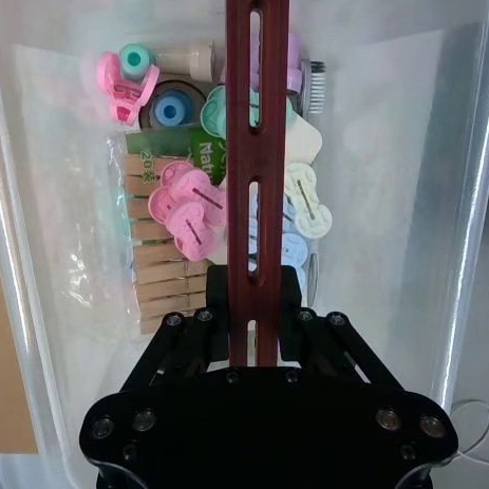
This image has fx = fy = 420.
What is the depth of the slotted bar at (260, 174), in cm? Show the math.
Real size ≈ 1.9 cm
Opposite edges: (228, 174), (283, 174)
Apparent size = 283 - 228 = 55 px
Distance = focal length × real size / apparent size = 420 × 1.9 / 55 = 14.5 cm
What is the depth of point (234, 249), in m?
0.154
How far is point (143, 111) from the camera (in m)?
0.281
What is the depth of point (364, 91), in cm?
27.5
